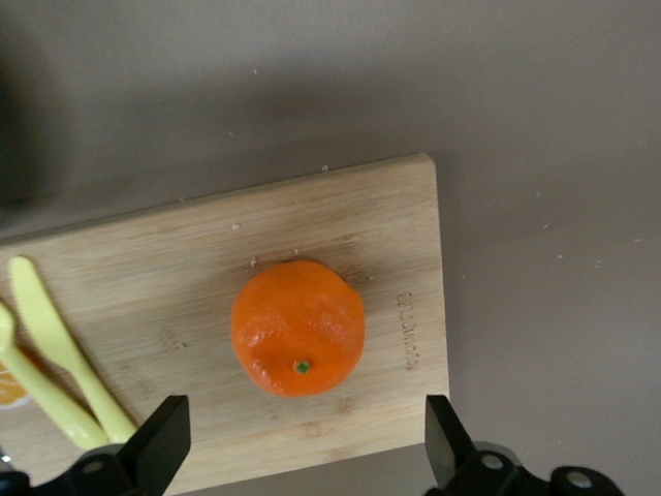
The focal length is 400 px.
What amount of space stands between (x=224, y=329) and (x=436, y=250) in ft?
0.46

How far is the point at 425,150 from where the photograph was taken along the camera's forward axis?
0.23m

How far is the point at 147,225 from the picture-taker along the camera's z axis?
0.713 ft

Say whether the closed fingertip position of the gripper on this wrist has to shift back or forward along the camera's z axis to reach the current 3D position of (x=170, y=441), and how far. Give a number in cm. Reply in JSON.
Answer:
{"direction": "back", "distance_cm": 3.1}

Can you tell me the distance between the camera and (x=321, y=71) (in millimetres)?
204

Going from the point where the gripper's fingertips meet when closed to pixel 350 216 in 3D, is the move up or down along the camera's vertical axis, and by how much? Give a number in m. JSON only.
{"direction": "up", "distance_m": 0.083}

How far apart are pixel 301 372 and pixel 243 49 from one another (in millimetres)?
163

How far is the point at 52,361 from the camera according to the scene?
0.812 ft

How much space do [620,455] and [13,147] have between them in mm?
547

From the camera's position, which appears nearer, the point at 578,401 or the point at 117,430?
the point at 117,430

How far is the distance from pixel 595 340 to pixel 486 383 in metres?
0.09

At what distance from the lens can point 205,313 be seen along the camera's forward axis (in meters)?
0.25

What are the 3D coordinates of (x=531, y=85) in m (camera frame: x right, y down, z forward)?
(0.109, -0.092, 0.219)

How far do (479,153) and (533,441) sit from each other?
28.6 centimetres

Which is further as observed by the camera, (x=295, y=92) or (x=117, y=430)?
(x=117, y=430)

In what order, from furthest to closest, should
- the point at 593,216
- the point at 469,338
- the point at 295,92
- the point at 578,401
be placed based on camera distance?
the point at 578,401 → the point at 469,338 → the point at 593,216 → the point at 295,92

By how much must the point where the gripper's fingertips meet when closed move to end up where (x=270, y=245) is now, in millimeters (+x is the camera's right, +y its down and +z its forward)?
(-26, -66, 67)

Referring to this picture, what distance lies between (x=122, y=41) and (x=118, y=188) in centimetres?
7.4

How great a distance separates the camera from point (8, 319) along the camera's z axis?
0.23m

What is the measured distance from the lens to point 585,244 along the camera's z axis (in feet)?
0.89

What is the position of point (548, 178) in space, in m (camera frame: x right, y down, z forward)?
(0.133, -0.046, 0.246)

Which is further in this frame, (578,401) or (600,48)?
(578,401)

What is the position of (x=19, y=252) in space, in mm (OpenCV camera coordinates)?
(-172, 0, 217)

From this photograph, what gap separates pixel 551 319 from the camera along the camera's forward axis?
0.983 feet

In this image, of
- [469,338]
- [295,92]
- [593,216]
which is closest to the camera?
[295,92]

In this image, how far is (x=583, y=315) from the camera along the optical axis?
302mm

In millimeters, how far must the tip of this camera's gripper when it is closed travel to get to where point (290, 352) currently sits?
38
